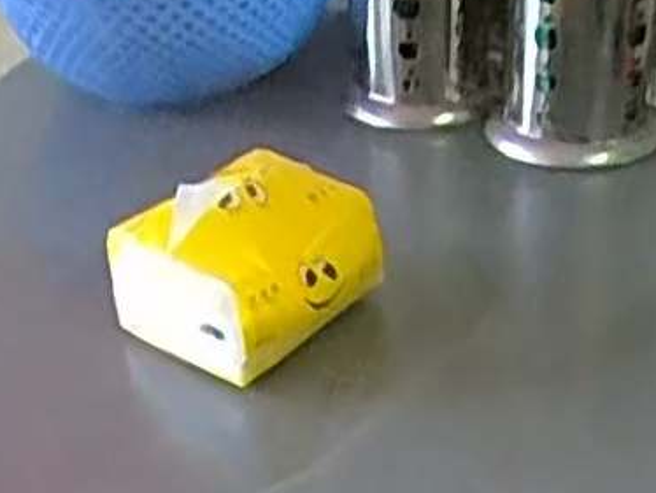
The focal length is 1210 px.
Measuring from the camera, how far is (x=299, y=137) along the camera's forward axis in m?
0.896

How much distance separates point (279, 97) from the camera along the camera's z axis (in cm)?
90.1

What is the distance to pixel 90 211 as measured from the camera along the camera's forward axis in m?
0.930

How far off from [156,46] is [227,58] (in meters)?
0.049

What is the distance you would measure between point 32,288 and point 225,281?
6.87 inches

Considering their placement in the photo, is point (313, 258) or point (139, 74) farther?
point (139, 74)

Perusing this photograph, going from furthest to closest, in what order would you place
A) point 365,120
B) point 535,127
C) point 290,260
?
point 365,120 > point 535,127 > point 290,260

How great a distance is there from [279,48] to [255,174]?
0.839 feet

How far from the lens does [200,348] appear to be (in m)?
0.593

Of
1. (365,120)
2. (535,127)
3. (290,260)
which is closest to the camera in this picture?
(290,260)

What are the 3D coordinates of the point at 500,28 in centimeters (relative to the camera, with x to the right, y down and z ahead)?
(12.0, -15.0, 83.6)

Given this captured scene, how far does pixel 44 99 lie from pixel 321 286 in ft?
1.227

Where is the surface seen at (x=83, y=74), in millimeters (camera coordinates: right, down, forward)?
(-170, -119, 864)

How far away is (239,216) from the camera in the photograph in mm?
594

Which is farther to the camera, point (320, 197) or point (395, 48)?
point (395, 48)

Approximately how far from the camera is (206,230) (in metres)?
0.583

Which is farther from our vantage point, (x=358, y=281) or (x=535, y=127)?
(x=535, y=127)

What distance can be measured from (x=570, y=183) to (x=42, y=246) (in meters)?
0.414

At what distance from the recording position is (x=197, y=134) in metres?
0.913

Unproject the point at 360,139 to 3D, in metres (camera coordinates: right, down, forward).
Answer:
(0.024, -0.076, 0.870)

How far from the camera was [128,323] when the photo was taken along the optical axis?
62.9cm

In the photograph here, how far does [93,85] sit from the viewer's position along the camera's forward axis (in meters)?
0.872

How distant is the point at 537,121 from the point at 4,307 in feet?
1.130
